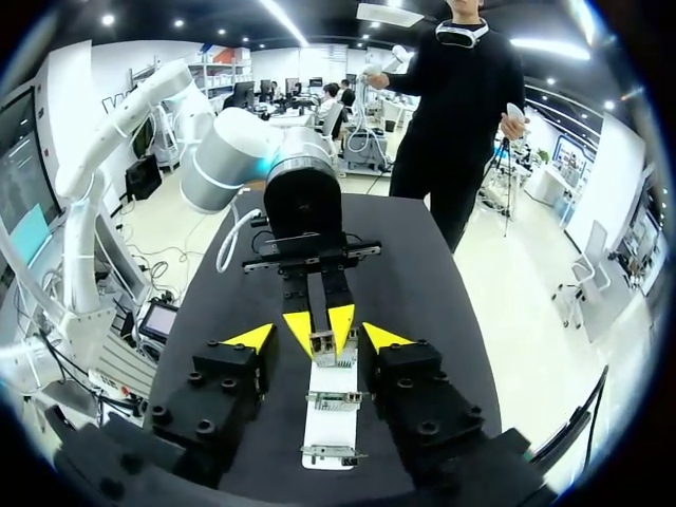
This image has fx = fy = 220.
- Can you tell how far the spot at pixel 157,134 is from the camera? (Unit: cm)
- ~237.0 centimeters
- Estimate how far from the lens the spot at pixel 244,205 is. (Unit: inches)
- ~27.6 inches
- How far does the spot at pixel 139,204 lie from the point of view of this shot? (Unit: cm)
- ~215.5 centimeters
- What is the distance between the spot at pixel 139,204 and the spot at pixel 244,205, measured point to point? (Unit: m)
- ~2.658 meters
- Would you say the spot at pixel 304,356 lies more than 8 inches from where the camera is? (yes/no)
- yes
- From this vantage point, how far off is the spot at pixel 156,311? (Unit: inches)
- ~31.2 inches
